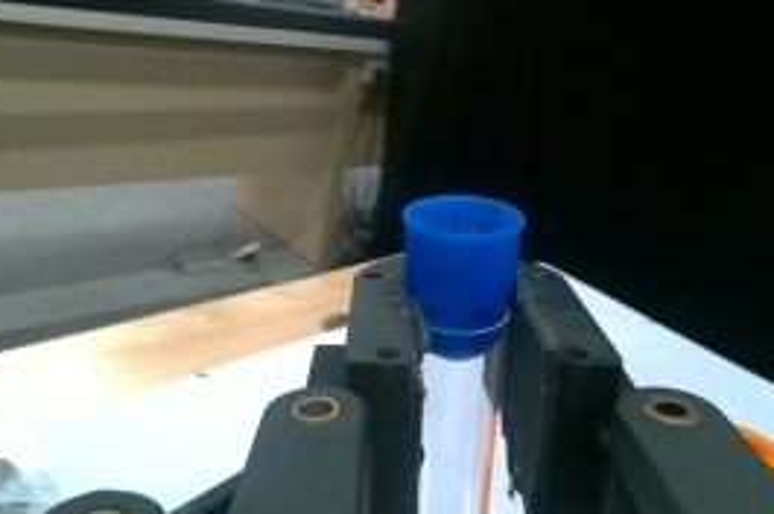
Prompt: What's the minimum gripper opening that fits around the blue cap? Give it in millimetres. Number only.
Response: 17

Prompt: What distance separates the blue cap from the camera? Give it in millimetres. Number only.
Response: 96

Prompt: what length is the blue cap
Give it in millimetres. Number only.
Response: 26

